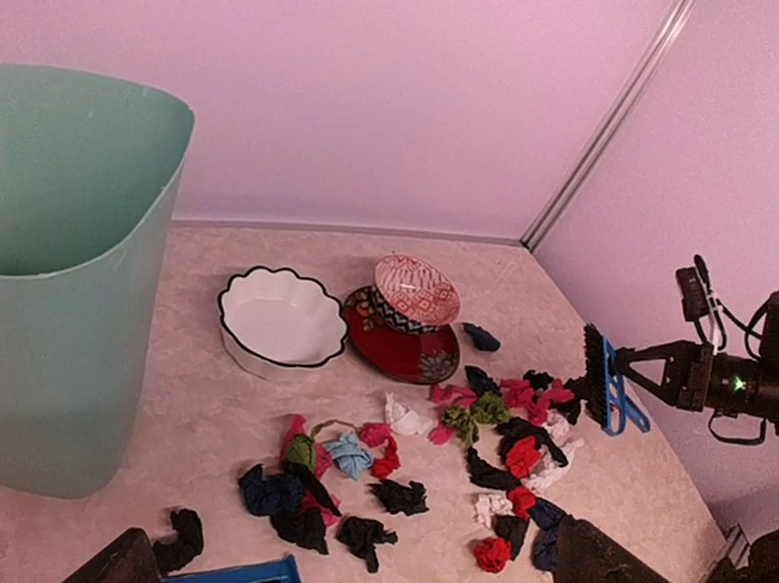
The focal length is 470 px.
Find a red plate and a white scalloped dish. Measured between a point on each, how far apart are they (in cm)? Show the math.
Red plate: pixel (408, 358), depth ≈ 56.7 cm
White scalloped dish: pixel (283, 322), depth ≈ 53.0 cm
Gap in the image plane ≈ 15.1 cm
Depth gap = 56.7 - 53.0 = 3.7 cm
Straight-line distance = sqrt(gap in the image plane^2 + depth gap^2) = sqrt(15.1^2 + 3.7^2) = 15.5 cm
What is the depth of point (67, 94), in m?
0.266
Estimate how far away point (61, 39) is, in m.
0.368
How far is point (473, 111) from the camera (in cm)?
67.1
